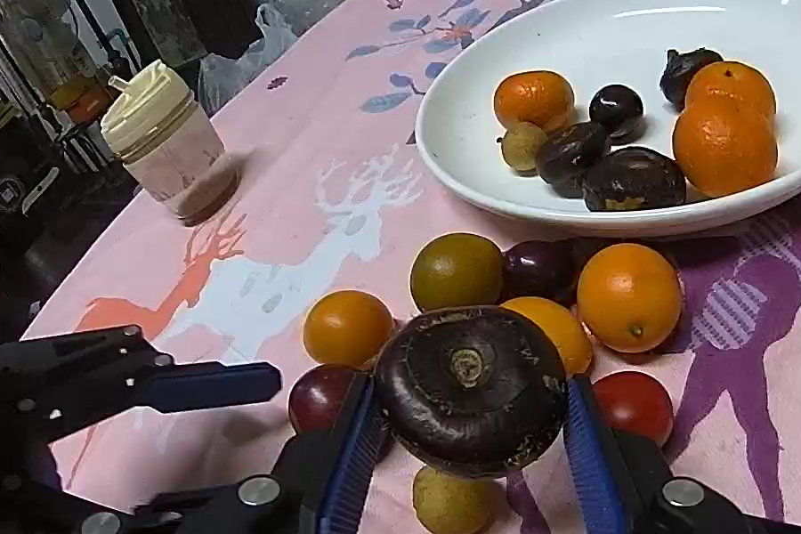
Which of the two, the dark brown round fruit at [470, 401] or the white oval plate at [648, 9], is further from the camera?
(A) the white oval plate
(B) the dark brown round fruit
A
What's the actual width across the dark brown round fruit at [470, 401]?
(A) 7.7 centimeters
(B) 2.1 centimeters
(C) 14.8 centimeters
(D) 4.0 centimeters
D
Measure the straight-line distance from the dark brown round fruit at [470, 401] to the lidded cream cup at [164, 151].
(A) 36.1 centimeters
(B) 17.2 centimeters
A
